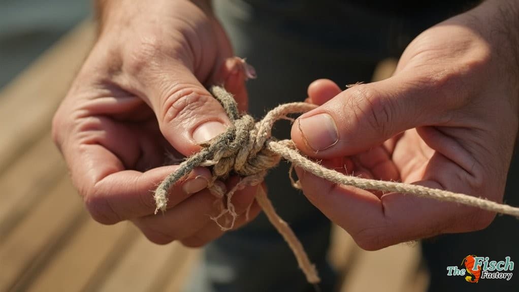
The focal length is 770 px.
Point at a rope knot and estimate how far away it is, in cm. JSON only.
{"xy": [240, 150], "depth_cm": 28.5}
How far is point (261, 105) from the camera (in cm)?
39.6
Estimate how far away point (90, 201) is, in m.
0.30
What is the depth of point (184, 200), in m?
0.29
